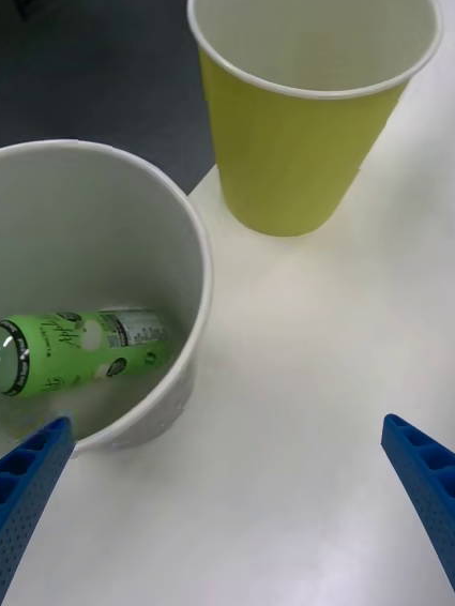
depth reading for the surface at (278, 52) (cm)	47.3
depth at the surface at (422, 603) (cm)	37.0
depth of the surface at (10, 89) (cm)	164.6
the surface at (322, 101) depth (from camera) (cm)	31.0
